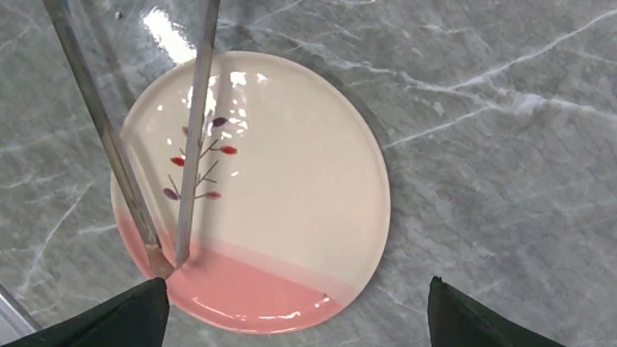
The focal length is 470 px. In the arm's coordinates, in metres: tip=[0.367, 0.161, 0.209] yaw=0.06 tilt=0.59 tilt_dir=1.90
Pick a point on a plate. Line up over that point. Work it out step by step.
Plate: at (293, 209)
Spot straight below the gripper: (353, 176)
Offset right in the image ≈ -0.043 m
Offset up in the image ≈ -0.026 m
Image right, in the arm's axes = (cos(yaw), sin(yaw)) = (cos(0.06), sin(0.06)) = (0.998, 0.060)
Image up, in the arm's axes = (-sin(yaw), cos(yaw)) = (-0.060, 0.998)
Move = offset right × image right + offset up × image up = -0.043 × (0.998, 0.060) + (-0.026) × (-0.060, 0.998) = (-0.041, -0.029) m
Goal = tip + move = (0.367, 0.161) + (-0.041, -0.029) = (0.326, 0.132) m
Length of the move = √((-0.041)² + (-0.029)²) = 0.050 m
Already lined up (within 0.02 m)? 0.050 ≥ 0.02, so no
